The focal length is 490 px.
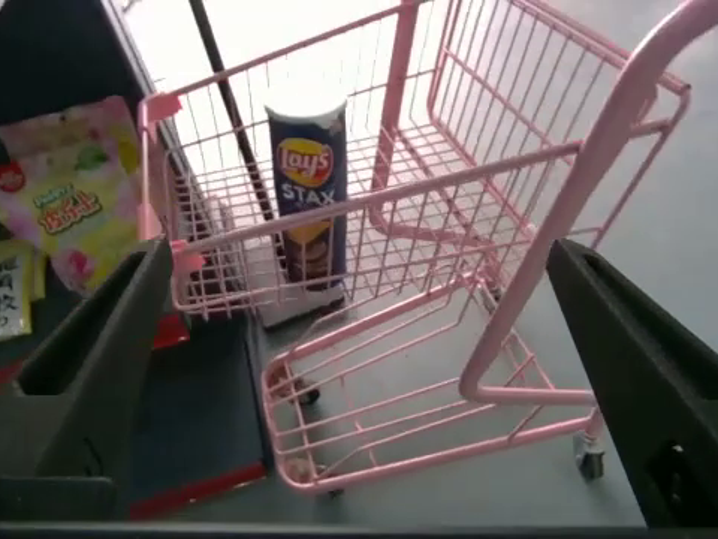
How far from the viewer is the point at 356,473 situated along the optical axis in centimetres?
86.5

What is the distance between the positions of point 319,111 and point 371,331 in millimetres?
871

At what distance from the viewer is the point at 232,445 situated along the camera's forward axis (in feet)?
2.947

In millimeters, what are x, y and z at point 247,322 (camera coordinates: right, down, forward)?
(-249, 119, 1076)

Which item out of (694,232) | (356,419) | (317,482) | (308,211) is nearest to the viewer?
(308,211)

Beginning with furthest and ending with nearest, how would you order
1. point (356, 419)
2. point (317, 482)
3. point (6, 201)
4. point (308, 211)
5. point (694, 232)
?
point (694, 232)
point (356, 419)
point (317, 482)
point (6, 201)
point (308, 211)

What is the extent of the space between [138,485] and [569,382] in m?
0.902

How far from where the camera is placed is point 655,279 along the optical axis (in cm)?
129.4

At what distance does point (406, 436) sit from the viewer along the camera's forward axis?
1023mm

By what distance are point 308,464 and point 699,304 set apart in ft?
3.310

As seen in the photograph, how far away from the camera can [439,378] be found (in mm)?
1118

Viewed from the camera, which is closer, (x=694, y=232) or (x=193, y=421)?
(x=193, y=421)

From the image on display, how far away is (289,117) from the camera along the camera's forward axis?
1.240 feet

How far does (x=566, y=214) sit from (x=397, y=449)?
28.18 inches

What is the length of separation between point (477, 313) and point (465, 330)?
0.053m

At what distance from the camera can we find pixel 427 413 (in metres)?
1.038

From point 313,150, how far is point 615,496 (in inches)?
36.02

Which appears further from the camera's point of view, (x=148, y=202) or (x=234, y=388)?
(x=234, y=388)

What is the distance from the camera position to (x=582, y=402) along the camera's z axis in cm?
79.6

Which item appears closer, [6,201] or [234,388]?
[6,201]

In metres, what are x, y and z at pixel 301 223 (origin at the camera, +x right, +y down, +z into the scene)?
(-0.049, -0.038, 0.405)

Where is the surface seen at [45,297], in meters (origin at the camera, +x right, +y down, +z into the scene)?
(-0.448, 0.040, 0.666)

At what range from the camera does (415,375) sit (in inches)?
44.41
